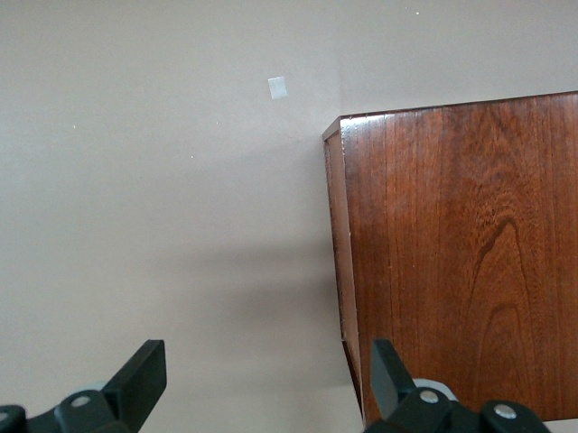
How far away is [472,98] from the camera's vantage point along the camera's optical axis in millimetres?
522

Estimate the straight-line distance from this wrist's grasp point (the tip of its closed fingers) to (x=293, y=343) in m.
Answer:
0.438

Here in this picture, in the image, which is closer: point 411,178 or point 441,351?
point 411,178

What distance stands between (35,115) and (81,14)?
16.1 cm

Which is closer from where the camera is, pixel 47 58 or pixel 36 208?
pixel 47 58

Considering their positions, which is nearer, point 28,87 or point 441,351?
point 441,351

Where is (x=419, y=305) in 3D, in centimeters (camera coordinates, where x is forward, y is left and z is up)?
(35.2, -12.9, -8.6)

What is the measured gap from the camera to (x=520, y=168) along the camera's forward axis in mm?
330

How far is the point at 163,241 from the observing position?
550 millimetres

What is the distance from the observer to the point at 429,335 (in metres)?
0.358

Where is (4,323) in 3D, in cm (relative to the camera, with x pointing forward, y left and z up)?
(57.0, 47.1, -16.9)

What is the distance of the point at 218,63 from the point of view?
509 millimetres

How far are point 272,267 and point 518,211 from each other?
1.131 feet

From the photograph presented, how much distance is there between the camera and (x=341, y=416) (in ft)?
1.973

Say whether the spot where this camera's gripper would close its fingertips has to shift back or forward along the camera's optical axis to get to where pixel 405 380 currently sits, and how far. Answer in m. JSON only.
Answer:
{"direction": "back", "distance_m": 0.048}

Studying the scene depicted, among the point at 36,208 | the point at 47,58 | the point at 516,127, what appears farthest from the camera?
the point at 36,208

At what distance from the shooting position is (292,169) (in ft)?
1.752

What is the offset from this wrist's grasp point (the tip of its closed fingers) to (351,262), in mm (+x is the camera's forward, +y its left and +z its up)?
(181, -69, 20)

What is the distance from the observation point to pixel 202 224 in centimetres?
54.6

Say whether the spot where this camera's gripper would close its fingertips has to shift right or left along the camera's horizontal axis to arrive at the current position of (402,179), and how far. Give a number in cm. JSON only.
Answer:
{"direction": "right", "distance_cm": 11.5}

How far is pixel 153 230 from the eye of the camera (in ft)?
1.796

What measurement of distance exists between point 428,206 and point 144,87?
43.1 cm

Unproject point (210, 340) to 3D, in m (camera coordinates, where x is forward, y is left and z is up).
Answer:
(0.576, 0.134, -0.198)

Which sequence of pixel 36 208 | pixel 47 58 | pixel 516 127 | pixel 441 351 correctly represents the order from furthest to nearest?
pixel 36 208
pixel 47 58
pixel 441 351
pixel 516 127

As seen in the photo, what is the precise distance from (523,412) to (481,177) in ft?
0.922

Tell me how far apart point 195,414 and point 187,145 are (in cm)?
45.3

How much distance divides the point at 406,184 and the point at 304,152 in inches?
8.94
